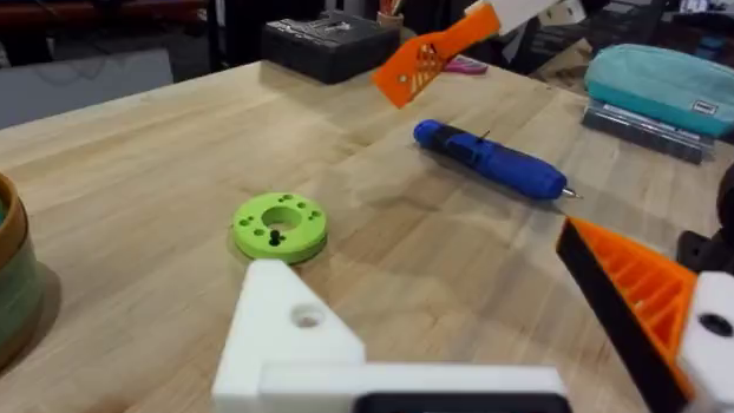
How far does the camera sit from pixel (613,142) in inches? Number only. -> 28.0
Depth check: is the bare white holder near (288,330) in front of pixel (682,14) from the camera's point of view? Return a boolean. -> true
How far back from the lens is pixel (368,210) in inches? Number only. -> 18.5
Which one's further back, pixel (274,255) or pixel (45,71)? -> pixel (45,71)
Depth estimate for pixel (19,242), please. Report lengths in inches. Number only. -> 10.4
